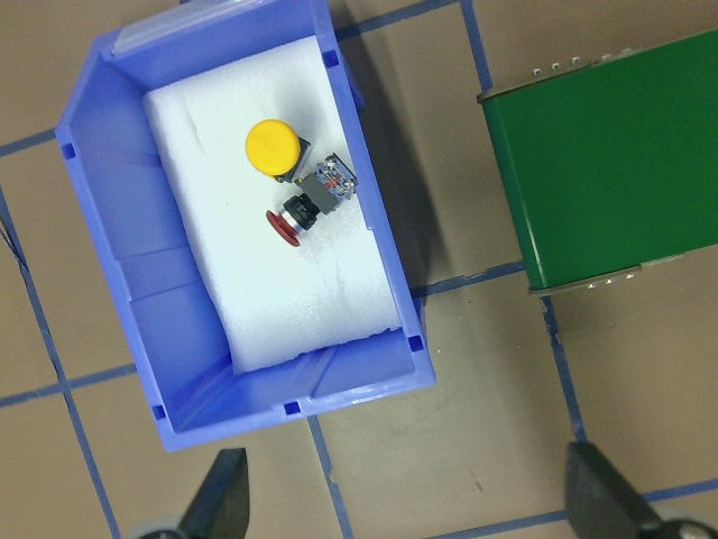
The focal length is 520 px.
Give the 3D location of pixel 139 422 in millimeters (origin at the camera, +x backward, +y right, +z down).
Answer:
(-510, -221, 152)

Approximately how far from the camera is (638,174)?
0.378 m

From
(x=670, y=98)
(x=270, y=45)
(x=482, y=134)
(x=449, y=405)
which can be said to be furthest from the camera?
(x=449, y=405)

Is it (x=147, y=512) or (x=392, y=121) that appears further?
(x=147, y=512)

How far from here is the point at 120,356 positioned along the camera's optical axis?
1.652ft

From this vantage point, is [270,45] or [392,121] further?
[392,121]

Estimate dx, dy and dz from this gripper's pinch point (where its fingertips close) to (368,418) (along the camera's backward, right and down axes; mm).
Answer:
(-326, -8, 82)

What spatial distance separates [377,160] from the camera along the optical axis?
1.494 ft

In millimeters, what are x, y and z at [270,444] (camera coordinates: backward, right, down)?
(-500, -90, 169)

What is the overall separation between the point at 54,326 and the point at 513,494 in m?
0.468

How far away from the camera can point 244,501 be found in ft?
0.461

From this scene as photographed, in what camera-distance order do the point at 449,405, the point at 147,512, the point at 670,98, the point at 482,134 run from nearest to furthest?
the point at 670,98 → the point at 482,134 → the point at 449,405 → the point at 147,512

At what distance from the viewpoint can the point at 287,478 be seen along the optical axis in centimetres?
50.2

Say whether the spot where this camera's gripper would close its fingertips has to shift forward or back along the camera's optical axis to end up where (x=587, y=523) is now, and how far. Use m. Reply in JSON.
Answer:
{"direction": "back", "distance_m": 0.030}

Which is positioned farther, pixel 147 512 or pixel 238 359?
pixel 147 512

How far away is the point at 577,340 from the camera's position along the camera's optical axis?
1.502 feet

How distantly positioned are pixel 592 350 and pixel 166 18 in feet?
1.433

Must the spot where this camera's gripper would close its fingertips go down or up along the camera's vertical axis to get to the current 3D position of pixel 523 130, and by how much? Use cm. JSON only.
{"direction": "up", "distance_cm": 15.9}

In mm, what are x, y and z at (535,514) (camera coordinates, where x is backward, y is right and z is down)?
(-482, 160, 229)

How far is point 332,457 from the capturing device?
1.624 feet

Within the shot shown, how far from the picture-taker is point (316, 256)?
441mm

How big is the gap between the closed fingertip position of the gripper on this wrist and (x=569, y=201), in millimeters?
285

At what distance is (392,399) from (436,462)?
0.073 meters

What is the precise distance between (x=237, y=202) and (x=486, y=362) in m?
0.261

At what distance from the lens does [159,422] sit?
0.358m

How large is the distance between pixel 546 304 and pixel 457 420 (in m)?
0.133

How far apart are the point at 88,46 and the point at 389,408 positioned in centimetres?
43.1
